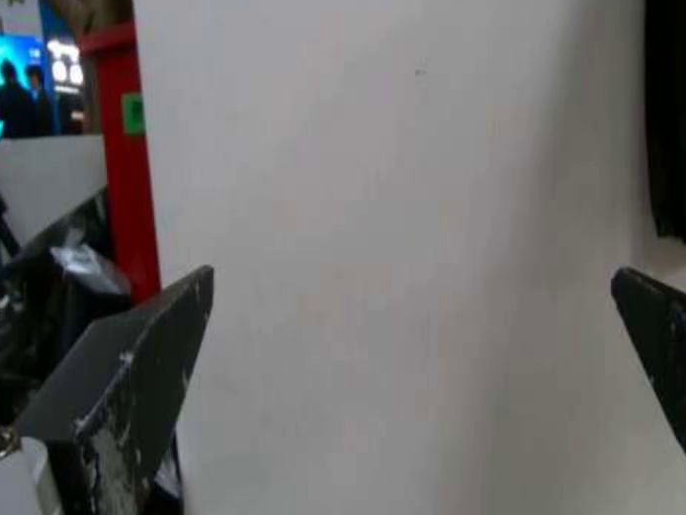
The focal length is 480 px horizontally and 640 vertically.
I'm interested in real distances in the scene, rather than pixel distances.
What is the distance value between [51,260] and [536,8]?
62.9 centimetres

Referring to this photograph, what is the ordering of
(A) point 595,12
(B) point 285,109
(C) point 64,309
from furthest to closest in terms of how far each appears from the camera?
(C) point 64,309 > (B) point 285,109 > (A) point 595,12

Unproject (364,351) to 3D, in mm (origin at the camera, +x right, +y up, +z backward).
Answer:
(21, -68, -466)

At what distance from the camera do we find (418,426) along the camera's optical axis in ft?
1.510

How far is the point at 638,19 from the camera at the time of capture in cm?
37.1

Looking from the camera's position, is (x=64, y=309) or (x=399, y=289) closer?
(x=399, y=289)

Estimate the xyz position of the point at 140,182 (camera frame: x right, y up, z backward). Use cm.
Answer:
(-27.0, 7.5, -66.4)

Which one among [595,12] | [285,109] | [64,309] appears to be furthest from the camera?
[64,309]

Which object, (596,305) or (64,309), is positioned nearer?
(596,305)

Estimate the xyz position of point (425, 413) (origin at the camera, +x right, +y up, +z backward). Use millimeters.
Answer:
(79, -112, -457)

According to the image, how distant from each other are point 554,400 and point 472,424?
75 millimetres

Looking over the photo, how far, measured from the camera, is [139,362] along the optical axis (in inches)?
3.63

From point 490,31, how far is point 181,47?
289mm

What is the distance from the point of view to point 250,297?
49.0cm

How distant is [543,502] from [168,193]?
43.0cm

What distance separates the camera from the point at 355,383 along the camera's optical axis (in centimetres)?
47.2

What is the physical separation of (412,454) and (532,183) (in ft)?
0.725

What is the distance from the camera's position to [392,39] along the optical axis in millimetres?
422

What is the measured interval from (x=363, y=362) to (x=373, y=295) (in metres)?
0.051

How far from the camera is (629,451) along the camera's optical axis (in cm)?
41.3

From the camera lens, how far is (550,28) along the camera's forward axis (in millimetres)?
387

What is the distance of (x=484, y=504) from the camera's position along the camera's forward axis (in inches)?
17.84

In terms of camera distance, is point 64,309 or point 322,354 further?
point 64,309
